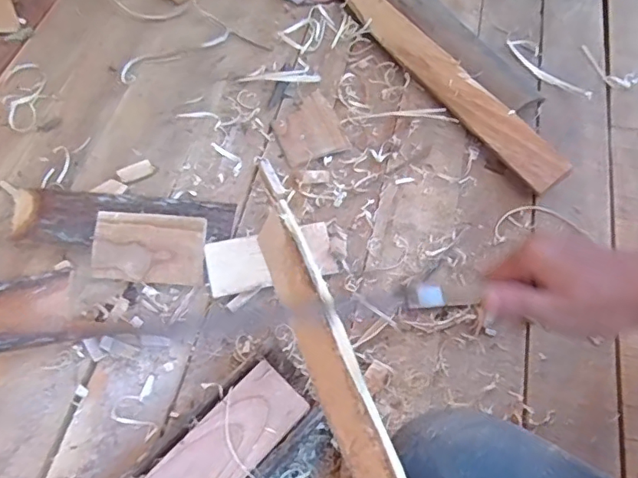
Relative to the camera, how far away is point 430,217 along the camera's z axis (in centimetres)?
62.4

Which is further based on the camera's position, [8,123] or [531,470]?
[8,123]

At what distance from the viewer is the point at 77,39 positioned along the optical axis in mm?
790

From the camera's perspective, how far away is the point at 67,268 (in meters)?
0.585

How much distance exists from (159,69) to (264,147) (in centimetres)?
21.8

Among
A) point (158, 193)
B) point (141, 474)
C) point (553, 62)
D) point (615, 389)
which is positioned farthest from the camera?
point (553, 62)

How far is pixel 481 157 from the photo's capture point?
0.667 m

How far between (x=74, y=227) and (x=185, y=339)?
183 mm

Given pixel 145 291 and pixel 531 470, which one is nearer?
pixel 531 470

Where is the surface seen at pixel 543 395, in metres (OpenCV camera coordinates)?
(0.224, 0.156, 0.525)

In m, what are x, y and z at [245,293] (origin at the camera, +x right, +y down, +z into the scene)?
(-0.079, 0.059, 0.568)

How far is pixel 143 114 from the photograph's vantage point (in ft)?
2.323

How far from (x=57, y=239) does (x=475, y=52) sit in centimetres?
58.2

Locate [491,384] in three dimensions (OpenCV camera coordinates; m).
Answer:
(0.174, 0.146, 0.528)

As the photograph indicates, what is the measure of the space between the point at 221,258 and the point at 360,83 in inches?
12.97

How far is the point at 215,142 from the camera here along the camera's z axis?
0.685 meters

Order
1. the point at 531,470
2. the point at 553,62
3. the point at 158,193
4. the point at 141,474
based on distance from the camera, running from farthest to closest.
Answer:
1. the point at 553,62
2. the point at 158,193
3. the point at 141,474
4. the point at 531,470

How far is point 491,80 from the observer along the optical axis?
27.27 inches

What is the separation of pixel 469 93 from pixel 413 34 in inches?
4.93

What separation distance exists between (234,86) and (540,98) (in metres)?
0.412

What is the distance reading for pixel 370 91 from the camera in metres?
0.727

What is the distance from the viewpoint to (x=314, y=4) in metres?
0.828

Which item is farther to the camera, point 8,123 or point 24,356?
point 8,123
